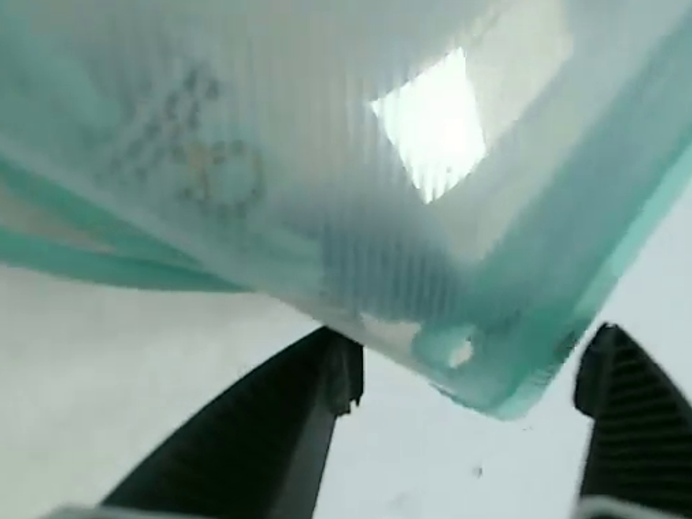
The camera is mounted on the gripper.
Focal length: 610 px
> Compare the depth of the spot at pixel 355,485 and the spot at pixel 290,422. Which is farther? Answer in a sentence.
Of the spot at pixel 355,485 and the spot at pixel 290,422, the one sitting further away is the spot at pixel 355,485.
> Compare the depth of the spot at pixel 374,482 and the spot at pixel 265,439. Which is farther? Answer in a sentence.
Of the spot at pixel 374,482 and the spot at pixel 265,439, the one sitting further away is the spot at pixel 374,482.
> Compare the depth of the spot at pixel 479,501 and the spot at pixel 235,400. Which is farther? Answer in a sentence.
Of the spot at pixel 479,501 and the spot at pixel 235,400, the one sitting further away is the spot at pixel 479,501.
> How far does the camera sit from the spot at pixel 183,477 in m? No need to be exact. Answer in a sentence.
The spot at pixel 183,477 is at a depth of 0.09 meters.
